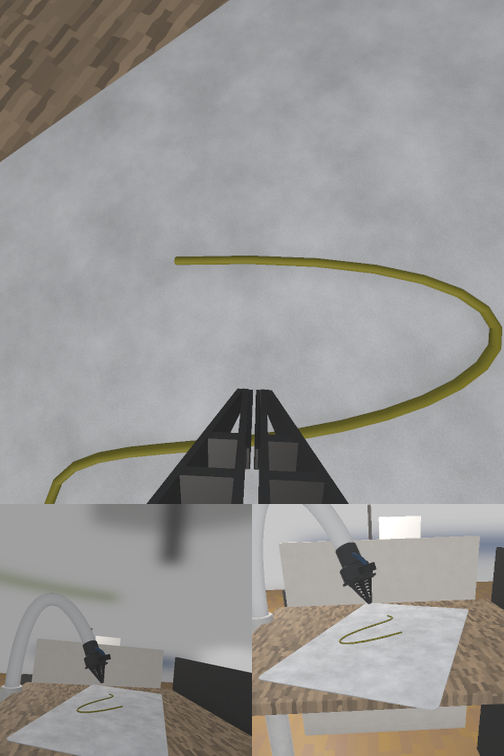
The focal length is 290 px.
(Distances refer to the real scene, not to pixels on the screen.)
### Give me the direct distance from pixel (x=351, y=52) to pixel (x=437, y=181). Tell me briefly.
Best guess: 12.3 cm.

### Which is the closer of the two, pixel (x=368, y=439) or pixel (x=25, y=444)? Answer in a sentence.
That's pixel (x=368, y=439).

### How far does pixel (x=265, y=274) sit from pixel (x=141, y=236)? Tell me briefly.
Estimated: 9.6 cm.

